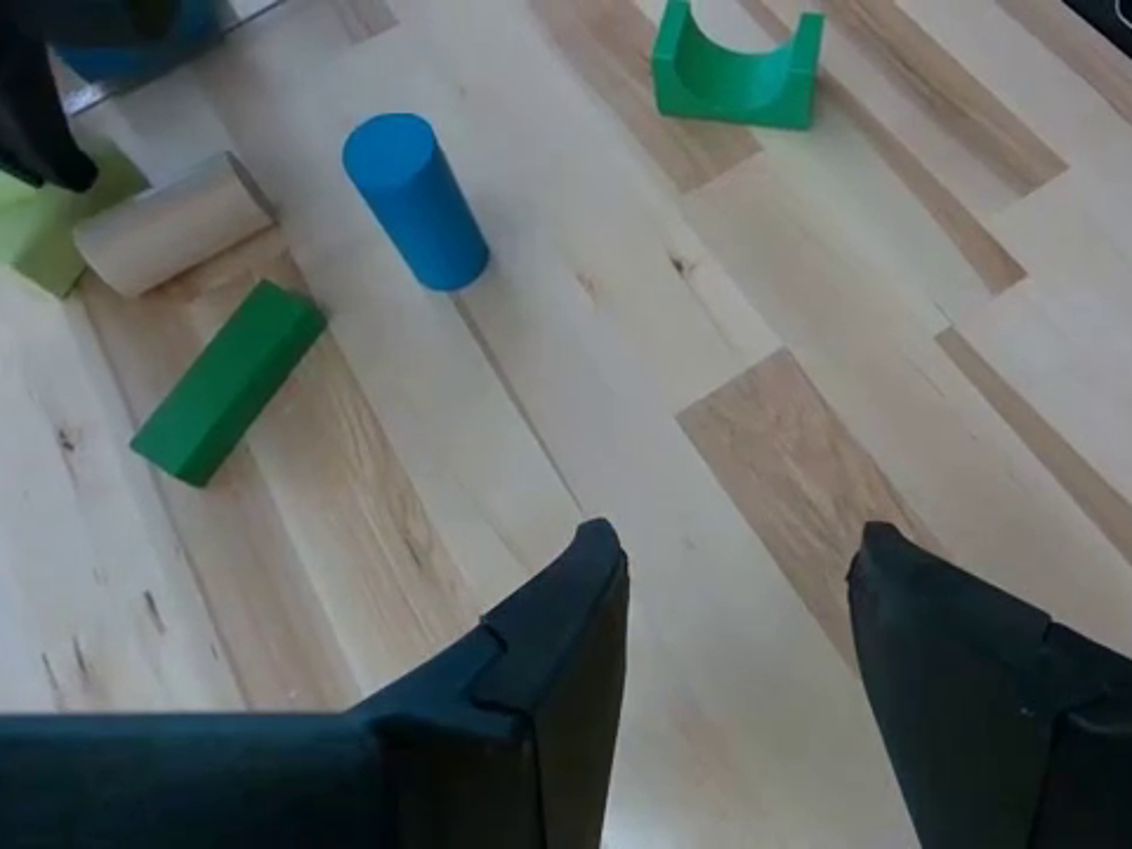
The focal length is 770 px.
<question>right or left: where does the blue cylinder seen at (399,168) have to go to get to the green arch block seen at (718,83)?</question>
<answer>right</answer>
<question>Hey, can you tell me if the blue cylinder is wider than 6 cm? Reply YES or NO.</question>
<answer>NO</answer>
